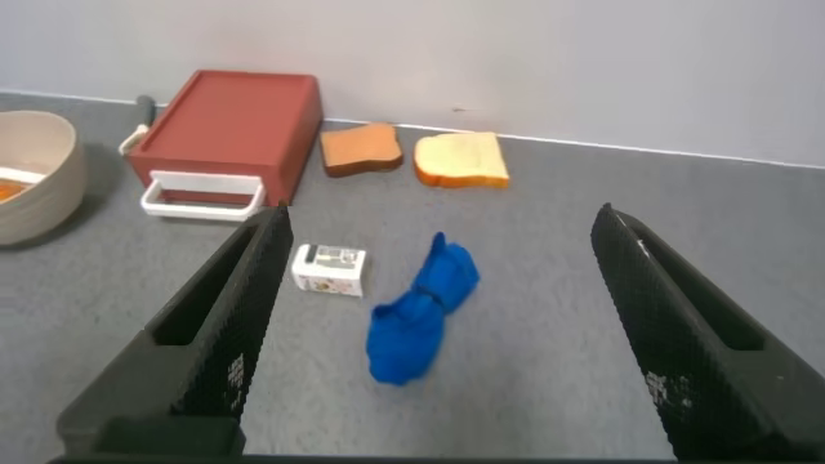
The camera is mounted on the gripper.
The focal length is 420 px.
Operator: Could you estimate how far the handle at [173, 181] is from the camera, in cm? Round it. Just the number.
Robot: 54
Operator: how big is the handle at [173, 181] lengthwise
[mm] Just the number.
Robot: 154
